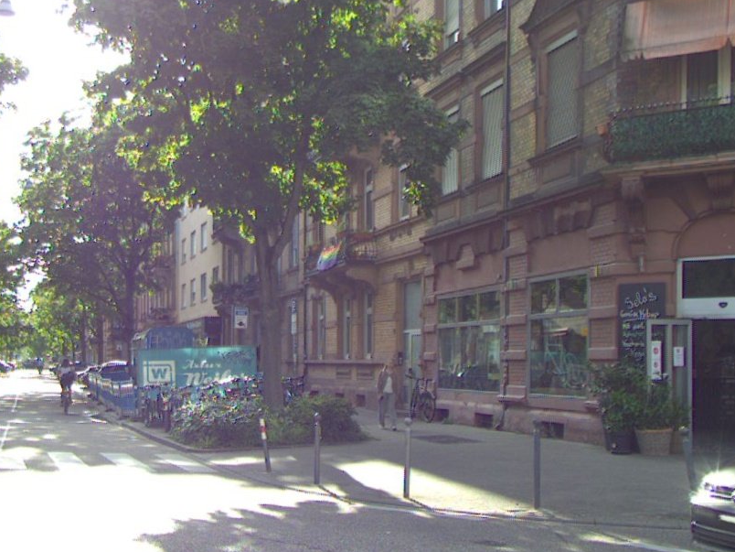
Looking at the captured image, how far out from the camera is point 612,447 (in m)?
15.3

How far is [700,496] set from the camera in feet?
24.1

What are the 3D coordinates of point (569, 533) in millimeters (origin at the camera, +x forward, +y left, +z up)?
(8610, -1794, -2252)

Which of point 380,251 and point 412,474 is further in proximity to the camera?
point 380,251

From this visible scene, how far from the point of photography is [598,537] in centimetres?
837

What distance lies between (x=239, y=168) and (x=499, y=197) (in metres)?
5.94

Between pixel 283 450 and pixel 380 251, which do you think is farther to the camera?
pixel 380 251

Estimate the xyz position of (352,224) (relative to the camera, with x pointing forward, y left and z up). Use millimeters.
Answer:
(27208, 537, 1429)

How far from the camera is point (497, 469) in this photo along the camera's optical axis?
12.9m

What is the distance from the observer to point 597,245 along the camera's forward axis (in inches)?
677

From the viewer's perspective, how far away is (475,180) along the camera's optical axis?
70.6 ft

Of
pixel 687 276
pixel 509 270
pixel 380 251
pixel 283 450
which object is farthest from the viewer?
pixel 380 251

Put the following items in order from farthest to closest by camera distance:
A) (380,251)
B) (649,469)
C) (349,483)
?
(380,251) > (649,469) > (349,483)

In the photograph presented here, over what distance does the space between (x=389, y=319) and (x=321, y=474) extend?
13584 millimetres

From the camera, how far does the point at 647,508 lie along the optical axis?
33.7ft

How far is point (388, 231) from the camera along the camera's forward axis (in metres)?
26.3

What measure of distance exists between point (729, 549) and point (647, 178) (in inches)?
401

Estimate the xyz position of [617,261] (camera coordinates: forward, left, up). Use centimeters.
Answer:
(1673, -412, 19)

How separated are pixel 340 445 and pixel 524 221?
6245mm

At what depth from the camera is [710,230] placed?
16470mm

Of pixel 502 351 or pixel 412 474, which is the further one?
pixel 502 351

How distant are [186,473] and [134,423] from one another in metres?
9.70

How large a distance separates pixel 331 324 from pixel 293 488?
19337mm
